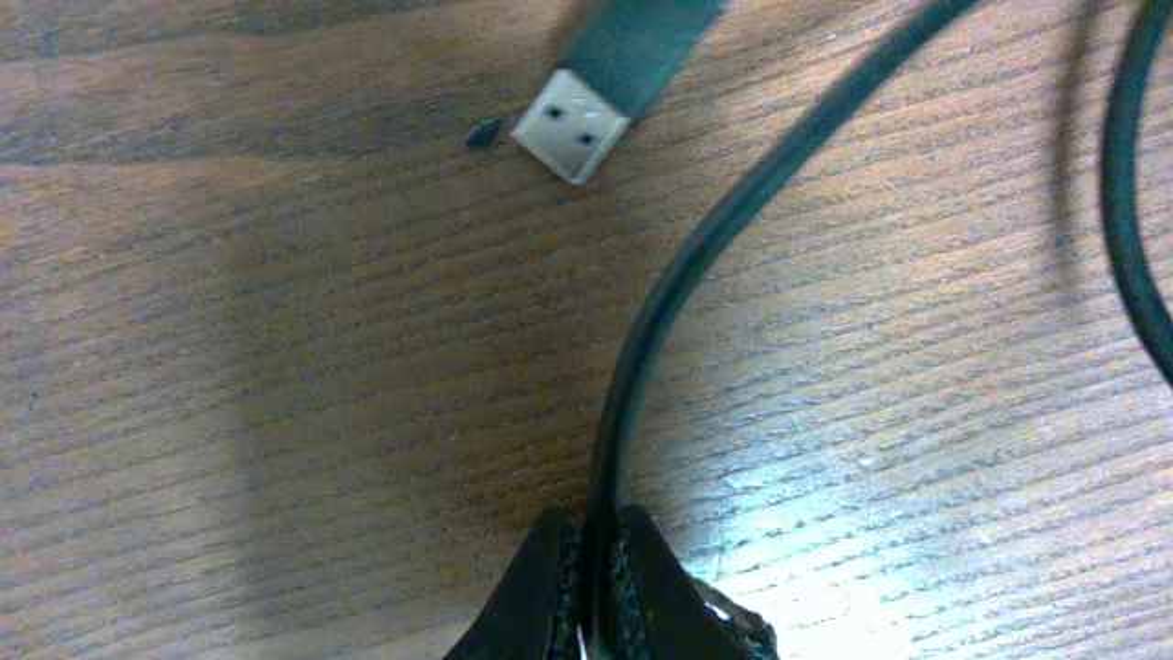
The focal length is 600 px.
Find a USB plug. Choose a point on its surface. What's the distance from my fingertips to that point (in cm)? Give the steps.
Where the fingertips would meet: pixel (585, 541), depth ~ 9.5 cm
USB plug: pixel (569, 131), depth ~ 9.3 cm
Forward = object depth - fingertip depth = 9.3 - 9.5 = -0.2 cm
Right of the fingertips ~ -0.2 cm
Down from the fingertips ~ -6.5 cm
Distance = sqrt(forward**2 + right**2 + down**2) = sqrt((-0.2)**2 + (-0.2)**2 + (-6.5)**2) = 6.5 cm
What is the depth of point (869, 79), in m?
0.096
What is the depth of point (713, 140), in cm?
9.5
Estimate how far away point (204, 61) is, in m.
0.090
